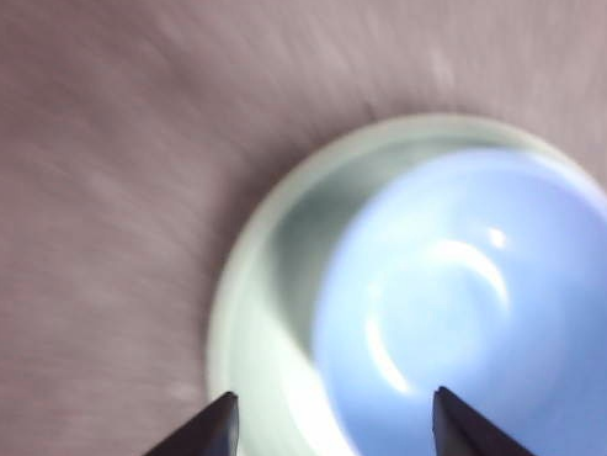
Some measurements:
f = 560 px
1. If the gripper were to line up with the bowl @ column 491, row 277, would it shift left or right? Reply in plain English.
Right, I think.
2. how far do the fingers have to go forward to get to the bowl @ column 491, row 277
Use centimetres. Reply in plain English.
About 14.2 cm, forward only.
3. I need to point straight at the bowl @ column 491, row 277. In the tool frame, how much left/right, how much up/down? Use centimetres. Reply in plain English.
The gripper should go 7.2 cm right and 2.4 cm down.
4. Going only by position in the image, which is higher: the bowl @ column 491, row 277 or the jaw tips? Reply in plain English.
In the image, the bowl @ column 491, row 277 appears higher than the jaw tips.
